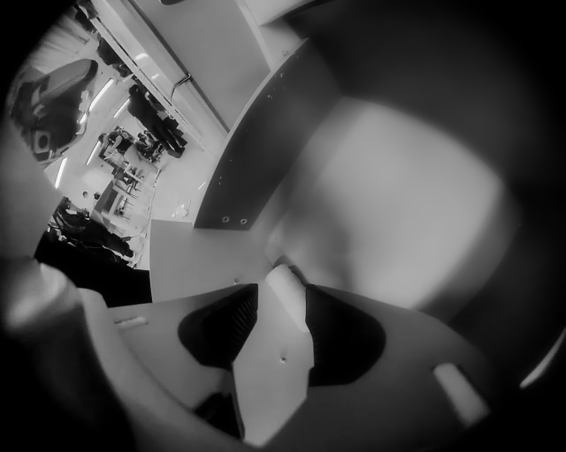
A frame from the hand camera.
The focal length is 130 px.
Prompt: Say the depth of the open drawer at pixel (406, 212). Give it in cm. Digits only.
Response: 10.7

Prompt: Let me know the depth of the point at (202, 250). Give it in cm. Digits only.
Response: 15.4

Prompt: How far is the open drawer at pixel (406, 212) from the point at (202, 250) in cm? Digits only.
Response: 23.6

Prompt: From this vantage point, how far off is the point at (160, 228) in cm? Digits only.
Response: 13.3

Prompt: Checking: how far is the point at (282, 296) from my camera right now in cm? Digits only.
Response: 16.1

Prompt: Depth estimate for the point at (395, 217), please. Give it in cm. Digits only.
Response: 11.3

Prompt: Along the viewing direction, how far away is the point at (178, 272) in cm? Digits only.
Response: 11.5

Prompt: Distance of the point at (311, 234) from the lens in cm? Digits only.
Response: 17.1

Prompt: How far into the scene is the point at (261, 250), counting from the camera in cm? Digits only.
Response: 22.2

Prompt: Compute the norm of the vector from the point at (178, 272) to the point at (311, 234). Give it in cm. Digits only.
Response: 16.3

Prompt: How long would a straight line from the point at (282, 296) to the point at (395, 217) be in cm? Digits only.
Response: 16.1

